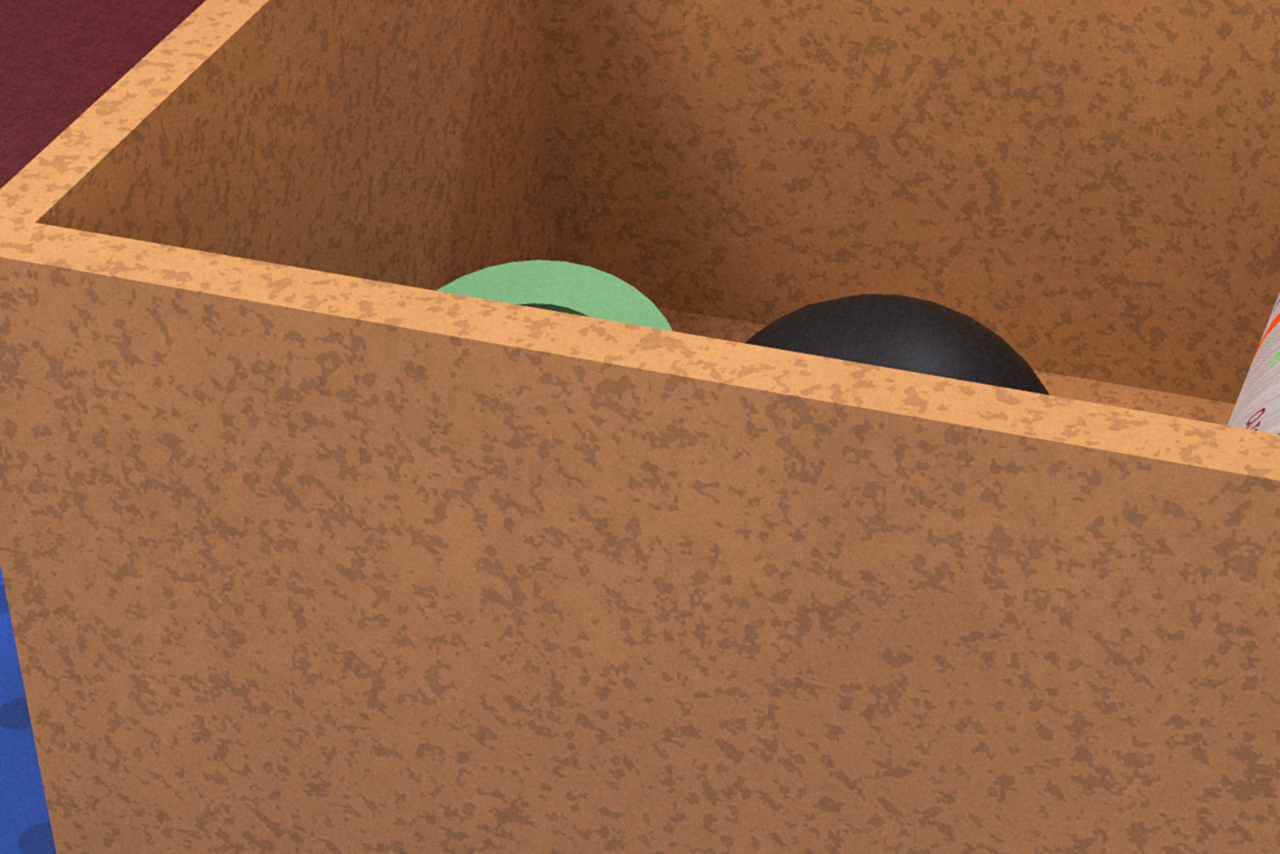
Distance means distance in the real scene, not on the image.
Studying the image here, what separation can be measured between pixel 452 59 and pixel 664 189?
6.7 centimetres

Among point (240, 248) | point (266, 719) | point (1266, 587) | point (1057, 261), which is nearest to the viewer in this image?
point (1266, 587)

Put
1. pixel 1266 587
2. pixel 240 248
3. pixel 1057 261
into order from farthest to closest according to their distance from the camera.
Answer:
pixel 1057 261, pixel 240 248, pixel 1266 587

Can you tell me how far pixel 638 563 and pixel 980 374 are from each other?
0.097m

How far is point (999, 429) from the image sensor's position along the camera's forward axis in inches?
14.46

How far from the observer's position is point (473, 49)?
0.557 meters

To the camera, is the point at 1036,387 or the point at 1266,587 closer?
the point at 1266,587

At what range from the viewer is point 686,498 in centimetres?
39.0

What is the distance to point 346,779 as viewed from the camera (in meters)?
0.443

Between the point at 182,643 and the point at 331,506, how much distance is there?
0.135ft

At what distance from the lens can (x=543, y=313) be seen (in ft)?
1.291

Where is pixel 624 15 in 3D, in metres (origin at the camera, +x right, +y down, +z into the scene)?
(-0.003, -0.080, 0.580)

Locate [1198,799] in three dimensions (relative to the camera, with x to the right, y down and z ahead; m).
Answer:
(0.072, 0.048, 0.387)

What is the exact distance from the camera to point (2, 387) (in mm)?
424

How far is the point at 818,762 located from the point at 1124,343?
196mm

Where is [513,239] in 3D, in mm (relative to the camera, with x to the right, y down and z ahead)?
(-25, -37, 593)

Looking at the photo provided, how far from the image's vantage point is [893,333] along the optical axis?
1.565 feet

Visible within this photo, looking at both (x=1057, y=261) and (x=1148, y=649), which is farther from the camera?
(x=1057, y=261)

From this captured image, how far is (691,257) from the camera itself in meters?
0.606

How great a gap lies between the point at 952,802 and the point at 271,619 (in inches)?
4.01

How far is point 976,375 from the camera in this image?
1.557 feet

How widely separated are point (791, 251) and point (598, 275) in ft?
0.386
